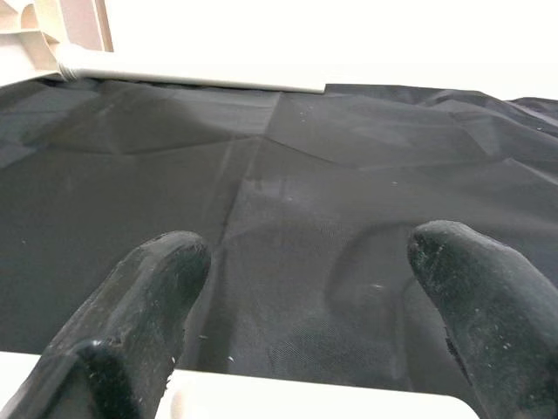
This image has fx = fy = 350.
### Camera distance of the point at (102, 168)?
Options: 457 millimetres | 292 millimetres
292 millimetres

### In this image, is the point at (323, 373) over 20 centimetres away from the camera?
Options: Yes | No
No

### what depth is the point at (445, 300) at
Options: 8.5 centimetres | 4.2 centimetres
8.5 centimetres

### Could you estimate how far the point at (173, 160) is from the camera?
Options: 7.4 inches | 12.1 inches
12.1 inches

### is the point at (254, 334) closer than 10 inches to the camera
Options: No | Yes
Yes

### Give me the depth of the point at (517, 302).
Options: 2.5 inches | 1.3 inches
2.5 inches

